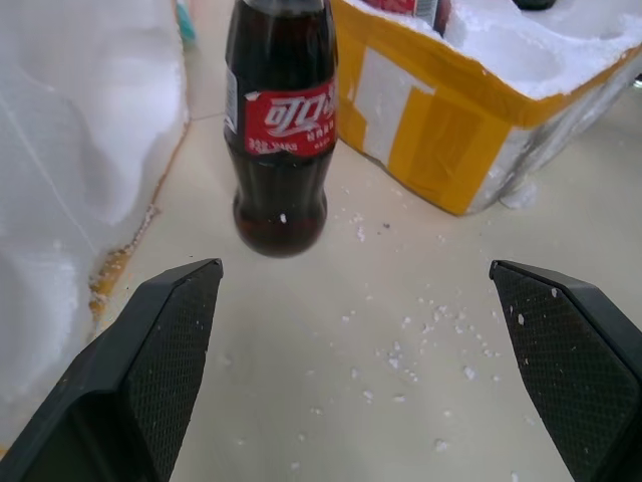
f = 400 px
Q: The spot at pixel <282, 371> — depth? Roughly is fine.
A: 20 centimetres.
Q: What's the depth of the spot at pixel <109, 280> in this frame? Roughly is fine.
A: 23 centimetres.
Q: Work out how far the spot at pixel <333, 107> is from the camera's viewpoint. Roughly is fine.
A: 18 centimetres.
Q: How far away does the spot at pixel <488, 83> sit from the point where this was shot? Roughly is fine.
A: 20 centimetres.
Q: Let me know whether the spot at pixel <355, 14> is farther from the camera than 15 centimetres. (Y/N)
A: Y.
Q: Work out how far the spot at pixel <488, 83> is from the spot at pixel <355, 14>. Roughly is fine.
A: 10 centimetres.
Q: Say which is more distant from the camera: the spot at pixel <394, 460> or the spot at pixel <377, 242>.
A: The spot at pixel <377, 242>.
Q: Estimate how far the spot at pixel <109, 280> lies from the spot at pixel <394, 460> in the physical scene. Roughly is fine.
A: 18 centimetres.
